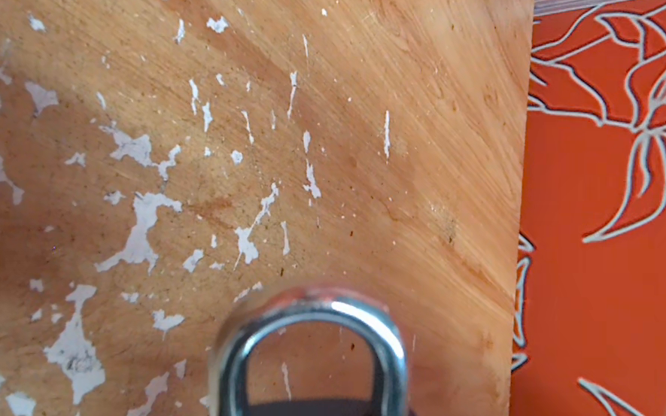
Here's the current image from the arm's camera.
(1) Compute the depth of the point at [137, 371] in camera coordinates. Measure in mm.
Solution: The camera is 168 mm from the point at [137, 371].
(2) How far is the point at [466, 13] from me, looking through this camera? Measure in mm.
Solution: I'd say 466 mm.
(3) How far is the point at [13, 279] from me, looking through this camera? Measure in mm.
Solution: 133 mm.
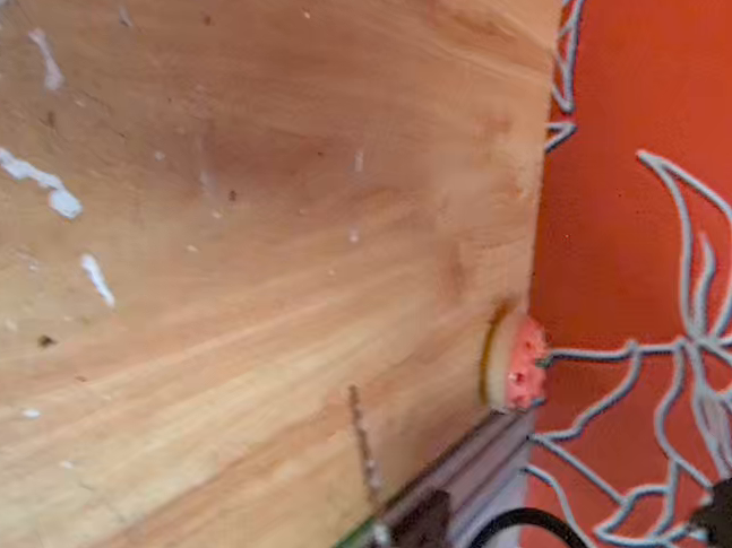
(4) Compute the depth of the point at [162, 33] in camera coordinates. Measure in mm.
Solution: The camera is 234 mm from the point at [162, 33].
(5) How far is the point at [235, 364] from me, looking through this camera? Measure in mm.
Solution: I'd say 299 mm.
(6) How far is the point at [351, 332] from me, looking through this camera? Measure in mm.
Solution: 372 mm.
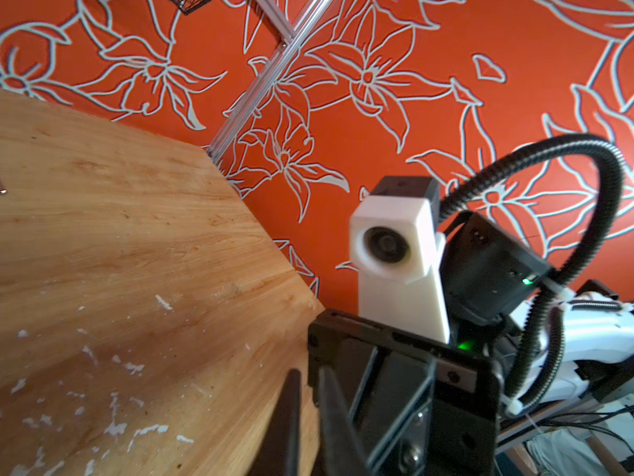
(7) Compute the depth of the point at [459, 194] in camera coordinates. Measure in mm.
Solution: The camera is 149 mm from the point at [459, 194].
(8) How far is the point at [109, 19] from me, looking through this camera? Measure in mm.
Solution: I'd say 444 mm.
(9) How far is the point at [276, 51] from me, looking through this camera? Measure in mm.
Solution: 739 mm.
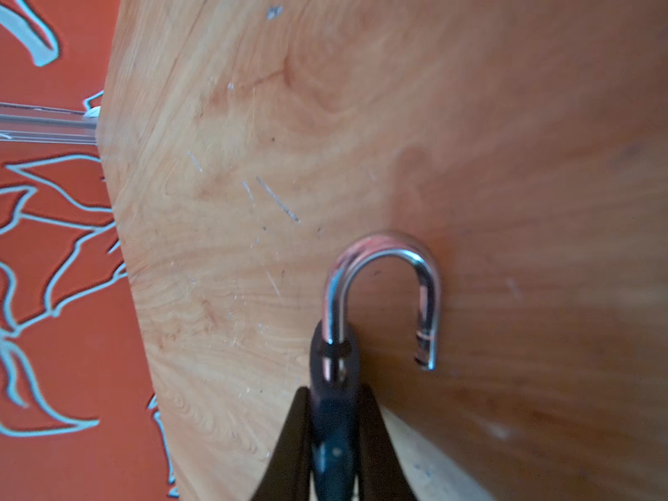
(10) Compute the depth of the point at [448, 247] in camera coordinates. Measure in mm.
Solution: The camera is 71 mm from the point at [448, 247].
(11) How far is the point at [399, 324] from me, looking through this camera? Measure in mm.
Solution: I'd say 86 mm.
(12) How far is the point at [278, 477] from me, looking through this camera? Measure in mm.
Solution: 57 mm.
